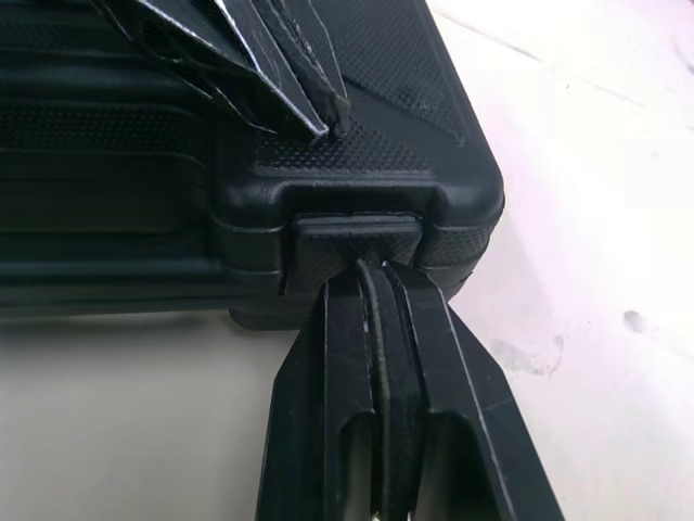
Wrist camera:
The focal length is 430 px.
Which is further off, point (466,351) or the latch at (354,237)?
The more distant is the latch at (354,237).
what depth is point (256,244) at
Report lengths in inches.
Roughly 3.5 in from the viewpoint.
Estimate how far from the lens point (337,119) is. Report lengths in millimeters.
I'd say 90 mm.
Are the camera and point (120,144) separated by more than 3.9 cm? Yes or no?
Yes.
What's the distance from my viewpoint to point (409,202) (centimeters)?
Depth: 9.1 cm.
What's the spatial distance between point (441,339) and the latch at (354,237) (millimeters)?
Roughly 32 mm in a straight line.
